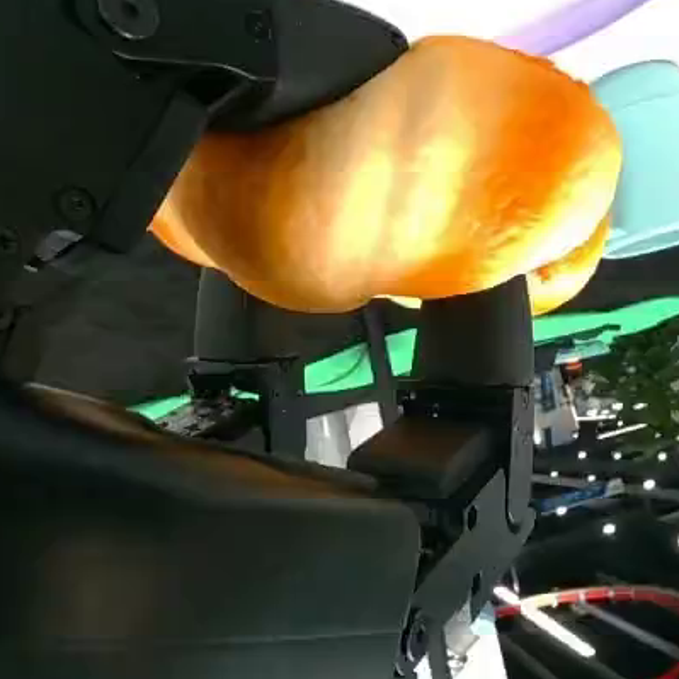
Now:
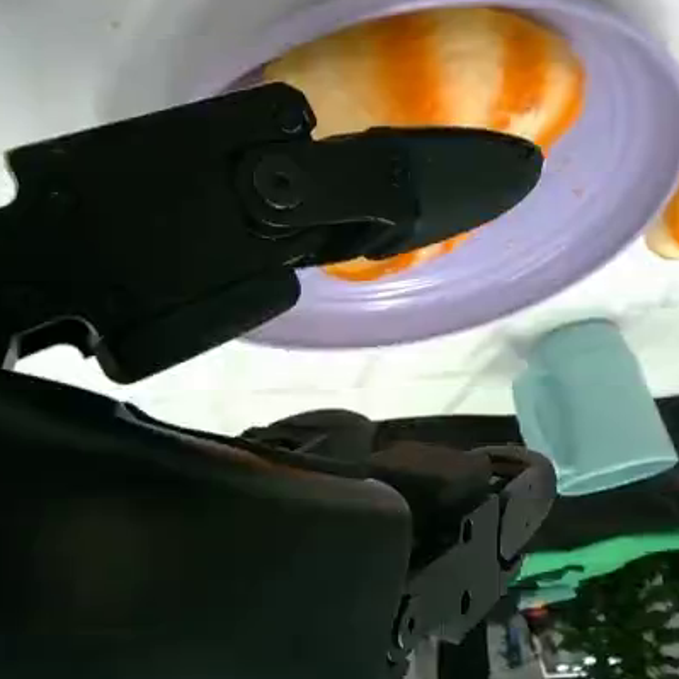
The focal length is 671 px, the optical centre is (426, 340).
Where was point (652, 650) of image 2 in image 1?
[677, 397]
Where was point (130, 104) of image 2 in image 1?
out of view
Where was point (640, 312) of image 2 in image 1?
out of view
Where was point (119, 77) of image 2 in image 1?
out of view
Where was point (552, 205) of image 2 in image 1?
out of view
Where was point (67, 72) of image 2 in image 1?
out of view
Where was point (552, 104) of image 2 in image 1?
out of view
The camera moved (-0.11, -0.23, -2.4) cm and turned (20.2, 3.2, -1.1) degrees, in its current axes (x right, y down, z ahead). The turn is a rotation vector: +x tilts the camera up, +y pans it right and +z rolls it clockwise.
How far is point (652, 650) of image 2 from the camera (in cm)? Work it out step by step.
Same point in image 1: (677, 397)
Lens distortion: small
Corrected for the turn = (677, 397) rotated by (-20.2, -3.2, 1.1) degrees = (654, 655)
Disparity in y = 655 - 650 = 5 px, too small to triangulate
Estimated depth ≈ 405.2 cm
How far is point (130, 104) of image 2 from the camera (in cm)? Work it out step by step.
Same point in image 1: out of view, so can't triangulate
Estimated depth ≈ 19.2 cm
